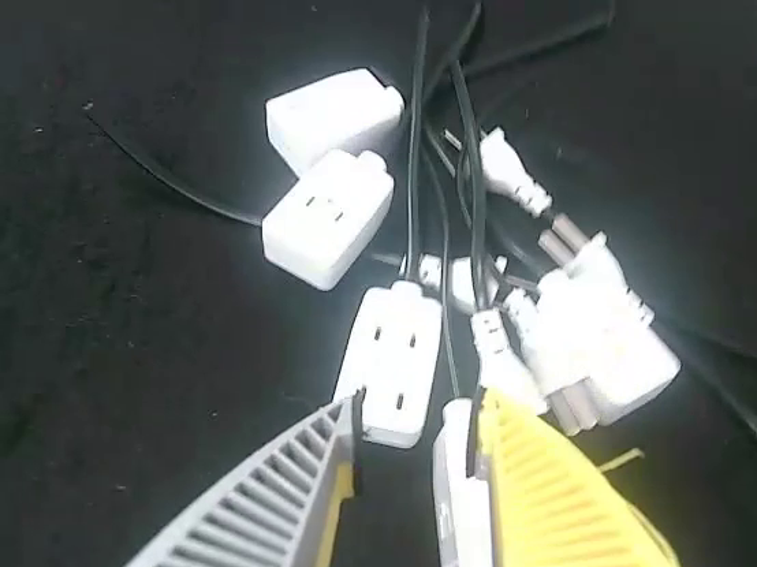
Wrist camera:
Which side of the plug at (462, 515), right or left in the camera view, faces away from the white adapter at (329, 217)?
Answer:
right
From the camera's view, which side of the plug should I push, left or right, to slide it toward the white adapter?
Answer:
right
